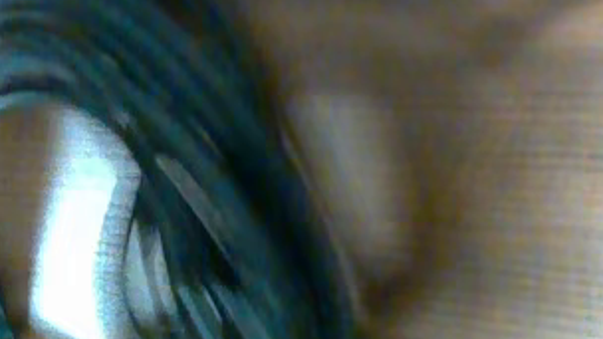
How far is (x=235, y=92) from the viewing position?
0.10 m

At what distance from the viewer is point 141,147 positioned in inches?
3.98

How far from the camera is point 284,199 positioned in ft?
0.31

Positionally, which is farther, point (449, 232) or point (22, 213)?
point (22, 213)

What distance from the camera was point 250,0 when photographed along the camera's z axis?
3.66 inches

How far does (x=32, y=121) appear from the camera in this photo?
4.48 inches

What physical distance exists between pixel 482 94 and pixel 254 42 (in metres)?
0.03

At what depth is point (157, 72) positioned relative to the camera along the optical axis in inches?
3.84

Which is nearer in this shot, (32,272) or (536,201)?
(536,201)

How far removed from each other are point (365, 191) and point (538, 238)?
25 mm

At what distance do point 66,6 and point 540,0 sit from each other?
0.07 metres

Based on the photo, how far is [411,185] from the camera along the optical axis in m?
0.09

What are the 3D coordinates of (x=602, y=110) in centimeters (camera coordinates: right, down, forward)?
(3.7, -0.7, 7.8)

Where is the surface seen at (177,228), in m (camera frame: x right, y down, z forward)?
(-0.019, 0.009, 0.100)

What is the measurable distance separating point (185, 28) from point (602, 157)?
0.198ft

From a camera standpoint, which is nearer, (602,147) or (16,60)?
(602,147)

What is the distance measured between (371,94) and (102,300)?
65mm

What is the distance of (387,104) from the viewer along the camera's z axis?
0.292 feet

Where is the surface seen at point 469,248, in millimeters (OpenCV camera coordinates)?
(24, 11, 90)

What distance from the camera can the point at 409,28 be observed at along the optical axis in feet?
0.28
